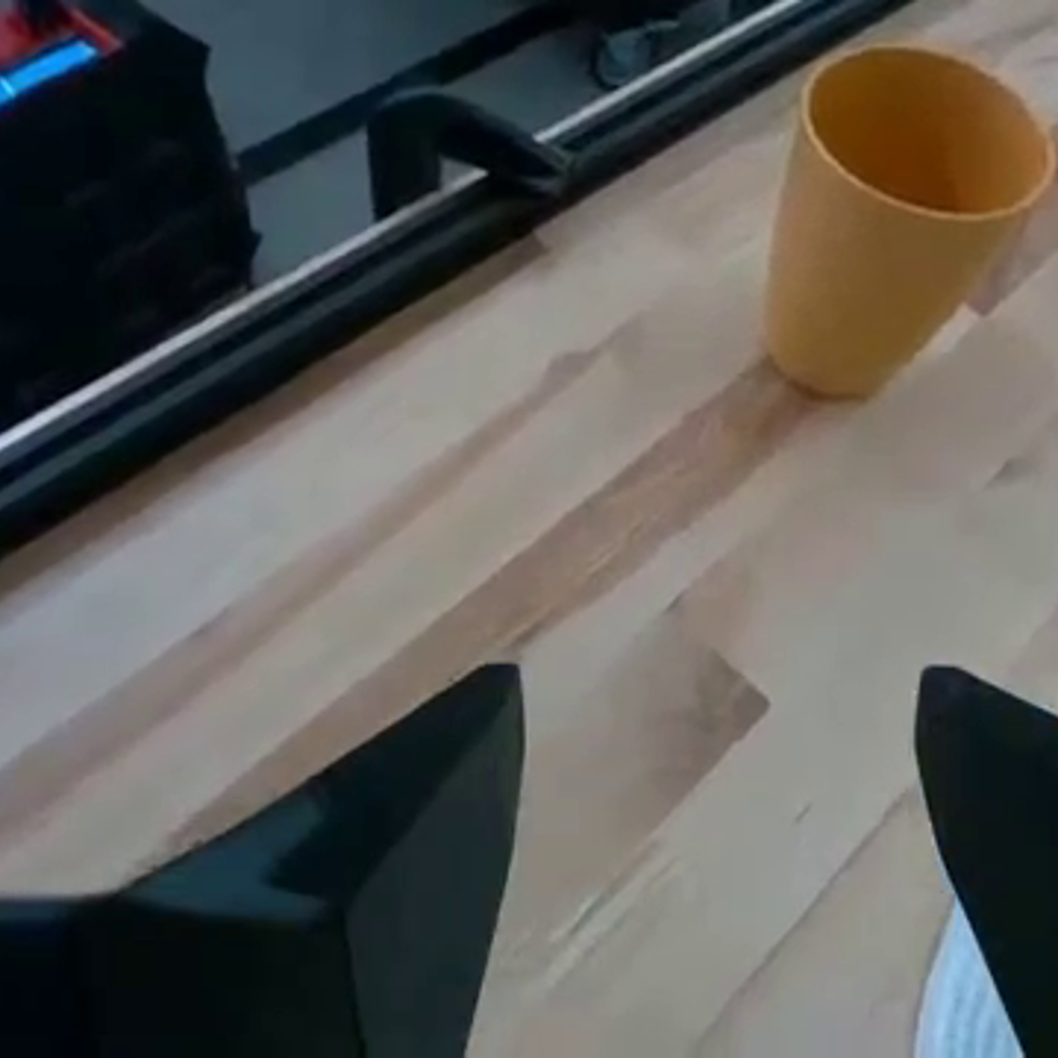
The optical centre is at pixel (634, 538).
[request] What is the position of the cup expressed in the camera frame? Axes: x right, y down, z forward. Answer in m.
[reply] 0.100, -0.131, 0.326
